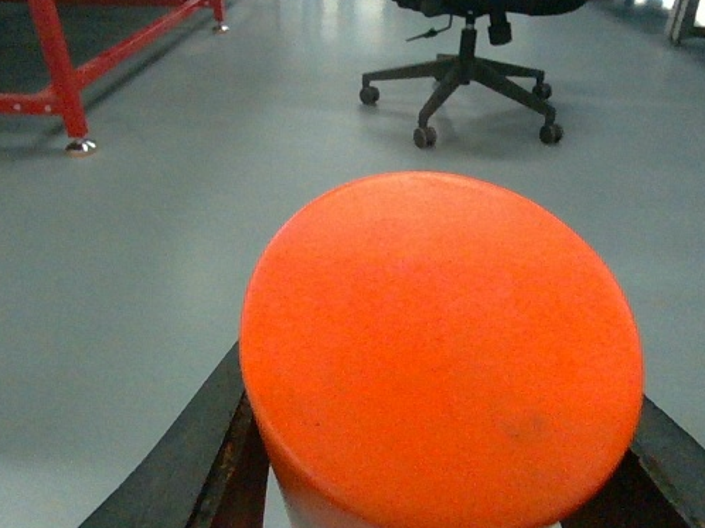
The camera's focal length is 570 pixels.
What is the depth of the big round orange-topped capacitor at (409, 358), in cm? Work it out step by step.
Real span ≈ 4.5 cm
Edge pixels: (241, 358), (643, 358)
Apparent span = 643 − 241 = 402 px
Distance from the camera = focal length × real span / apparent span = 570 × 4.5 / 402 = 6.4 cm
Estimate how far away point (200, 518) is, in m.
0.060
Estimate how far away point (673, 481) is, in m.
0.063
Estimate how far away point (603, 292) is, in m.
0.066
